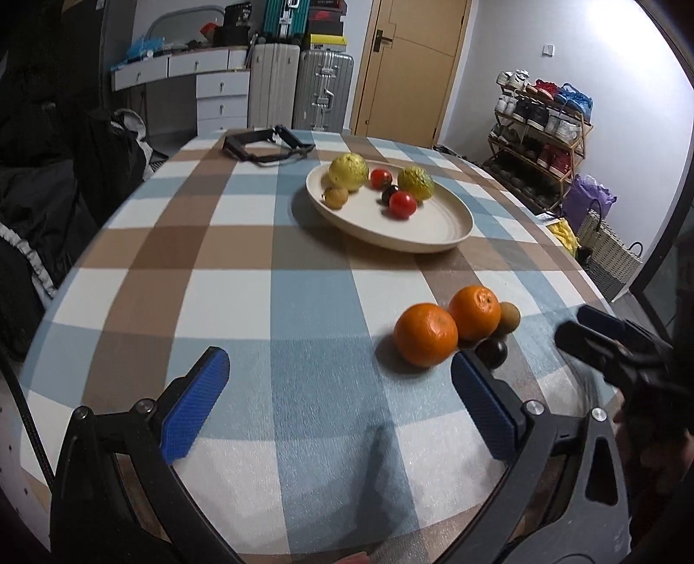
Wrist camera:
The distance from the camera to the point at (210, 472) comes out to 10.4 cm.
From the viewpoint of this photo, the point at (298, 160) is 44.5 cm away.
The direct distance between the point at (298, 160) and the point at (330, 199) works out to 18.6 cm.
